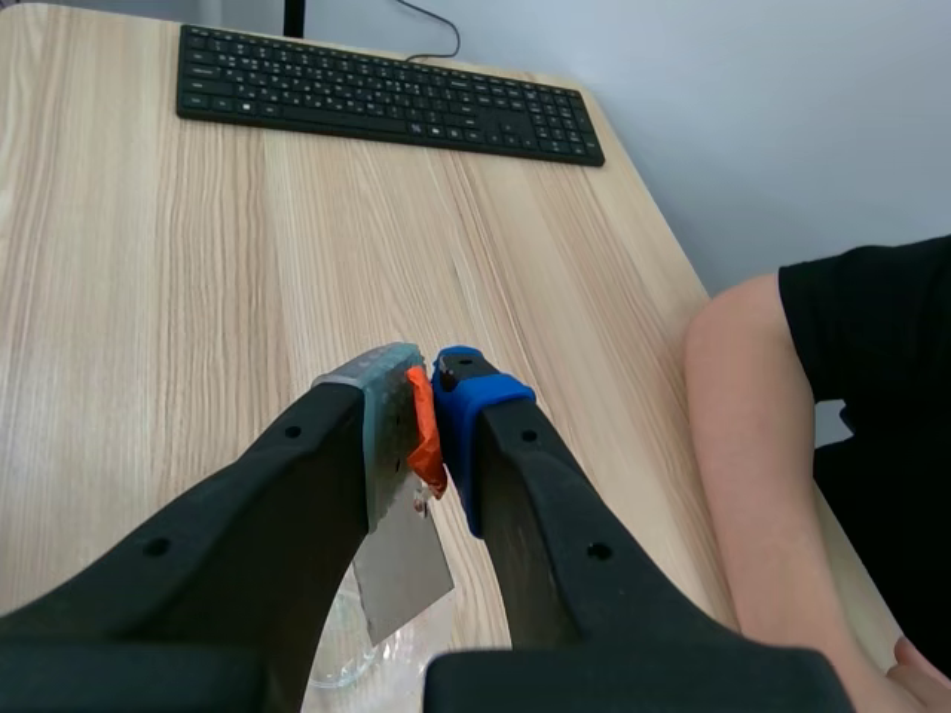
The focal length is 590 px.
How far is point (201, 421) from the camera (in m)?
0.346
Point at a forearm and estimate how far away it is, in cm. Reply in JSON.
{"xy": [758, 492], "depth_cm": 38.1}
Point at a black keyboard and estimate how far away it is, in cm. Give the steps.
Location: (388, 92)
Endpoints: (177, 71), (591, 119)
Size in the image = √((591 − 177)² + (119 − 71)²) = 417 px
True size ≈ 41.3 cm
Distance from the camera = focal length × true size / size in the image = 590 × 41.3 / 417 = 58.4 cm
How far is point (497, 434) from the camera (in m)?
0.091
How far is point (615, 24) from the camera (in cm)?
65.1
